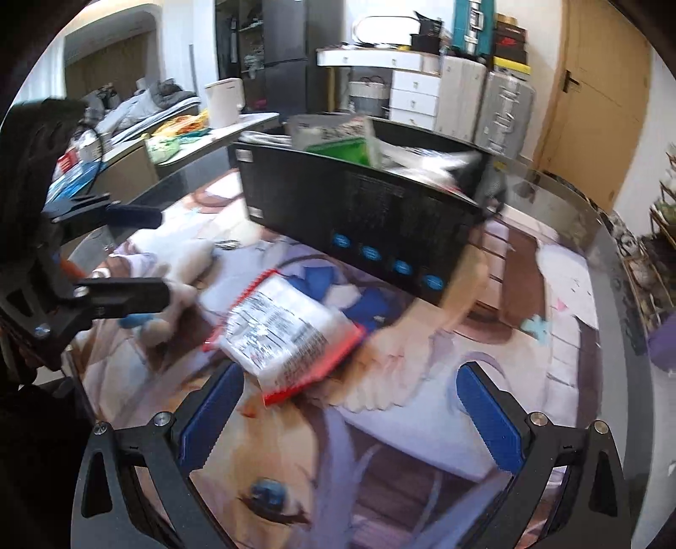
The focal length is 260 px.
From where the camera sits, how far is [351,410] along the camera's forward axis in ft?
0.39

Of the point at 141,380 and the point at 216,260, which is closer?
the point at 141,380

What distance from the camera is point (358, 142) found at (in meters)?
0.18

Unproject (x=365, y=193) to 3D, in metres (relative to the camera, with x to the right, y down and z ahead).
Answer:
(0.008, -0.054, 0.133)

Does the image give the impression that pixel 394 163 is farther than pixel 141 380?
Yes

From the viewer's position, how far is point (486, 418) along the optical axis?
0.08m

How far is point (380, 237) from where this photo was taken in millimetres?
148

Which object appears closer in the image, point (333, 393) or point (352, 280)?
point (333, 393)

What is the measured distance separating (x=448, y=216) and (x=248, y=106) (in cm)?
298.5

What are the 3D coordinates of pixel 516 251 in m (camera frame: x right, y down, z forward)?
(0.155, -0.039, 0.205)

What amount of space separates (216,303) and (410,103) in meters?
2.00

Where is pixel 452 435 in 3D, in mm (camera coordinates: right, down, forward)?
(51, 71, 108)

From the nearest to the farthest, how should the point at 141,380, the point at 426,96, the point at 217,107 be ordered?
the point at 141,380 < the point at 217,107 < the point at 426,96

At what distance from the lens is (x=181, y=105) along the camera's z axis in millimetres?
1157

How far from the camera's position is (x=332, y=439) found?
10.7 cm

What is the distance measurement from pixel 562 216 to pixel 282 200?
0.41 meters

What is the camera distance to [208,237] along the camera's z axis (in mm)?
198

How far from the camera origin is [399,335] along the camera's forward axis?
0.15 m

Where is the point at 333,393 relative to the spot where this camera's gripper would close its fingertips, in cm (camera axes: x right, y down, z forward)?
(-1.0, 1.4, -0.6)

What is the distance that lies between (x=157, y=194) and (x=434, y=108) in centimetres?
186.9

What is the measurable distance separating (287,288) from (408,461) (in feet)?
0.35

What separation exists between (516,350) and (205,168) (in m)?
0.43

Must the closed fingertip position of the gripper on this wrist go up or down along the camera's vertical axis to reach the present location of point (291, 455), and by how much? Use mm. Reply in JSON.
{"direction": "down", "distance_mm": 39}

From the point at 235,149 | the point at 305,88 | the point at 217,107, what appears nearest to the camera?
the point at 235,149

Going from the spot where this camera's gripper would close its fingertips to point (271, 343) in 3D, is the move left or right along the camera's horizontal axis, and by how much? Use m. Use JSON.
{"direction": "left", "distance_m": 0.037}

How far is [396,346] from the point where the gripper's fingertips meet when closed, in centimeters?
2.8

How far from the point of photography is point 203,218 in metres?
0.22
